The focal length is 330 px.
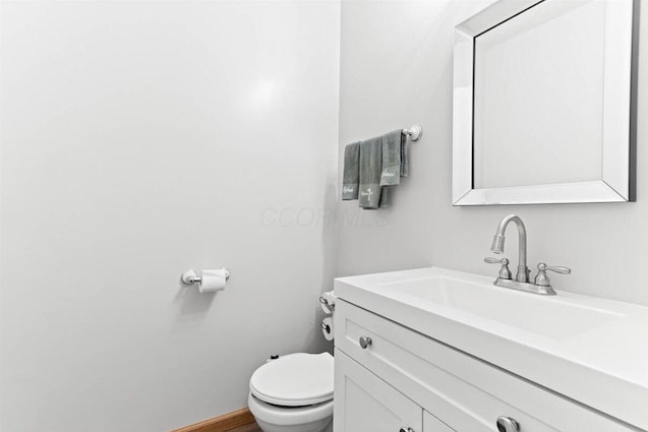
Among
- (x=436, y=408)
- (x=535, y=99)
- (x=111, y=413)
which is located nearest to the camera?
(x=436, y=408)

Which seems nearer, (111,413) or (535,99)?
(535,99)

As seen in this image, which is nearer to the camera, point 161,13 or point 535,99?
point 535,99

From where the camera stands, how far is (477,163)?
1.20 meters

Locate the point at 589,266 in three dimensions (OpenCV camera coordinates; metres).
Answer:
(0.73, 0.14, 0.89)

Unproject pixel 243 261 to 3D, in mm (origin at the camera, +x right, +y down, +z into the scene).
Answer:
(-419, 239, 1703)

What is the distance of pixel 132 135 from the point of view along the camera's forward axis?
1.44 m

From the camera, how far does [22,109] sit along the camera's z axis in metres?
1.25

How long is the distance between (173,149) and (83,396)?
3.66ft

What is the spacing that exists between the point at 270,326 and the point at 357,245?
0.66 metres

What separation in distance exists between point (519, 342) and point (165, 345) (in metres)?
1.49

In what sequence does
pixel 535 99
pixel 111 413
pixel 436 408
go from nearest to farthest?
1. pixel 436 408
2. pixel 535 99
3. pixel 111 413

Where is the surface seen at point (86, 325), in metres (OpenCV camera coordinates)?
(-0.99, 0.46, 1.36)

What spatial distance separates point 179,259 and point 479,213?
51.8 inches

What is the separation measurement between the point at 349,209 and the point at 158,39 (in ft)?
4.12

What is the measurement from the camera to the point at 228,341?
1.67 metres

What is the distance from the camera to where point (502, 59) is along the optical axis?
1136 mm

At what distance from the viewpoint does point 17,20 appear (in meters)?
1.24

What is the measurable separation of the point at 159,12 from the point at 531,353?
1860mm

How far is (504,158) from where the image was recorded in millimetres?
1128

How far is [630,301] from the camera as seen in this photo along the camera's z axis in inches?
31.9

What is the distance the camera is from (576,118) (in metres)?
0.93
